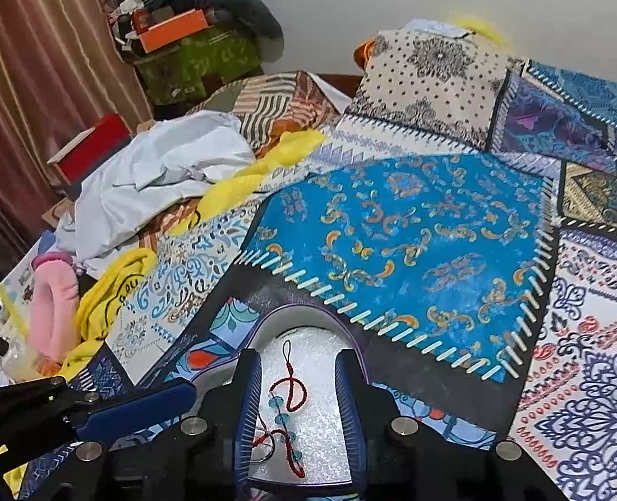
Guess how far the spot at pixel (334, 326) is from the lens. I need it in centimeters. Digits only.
18

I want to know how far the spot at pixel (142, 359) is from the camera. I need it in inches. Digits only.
10

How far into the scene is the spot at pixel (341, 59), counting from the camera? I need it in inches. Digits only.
56

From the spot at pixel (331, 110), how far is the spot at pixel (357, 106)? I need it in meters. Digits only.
0.40

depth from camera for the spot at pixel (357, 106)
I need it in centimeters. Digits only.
52

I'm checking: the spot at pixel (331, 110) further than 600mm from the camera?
Yes

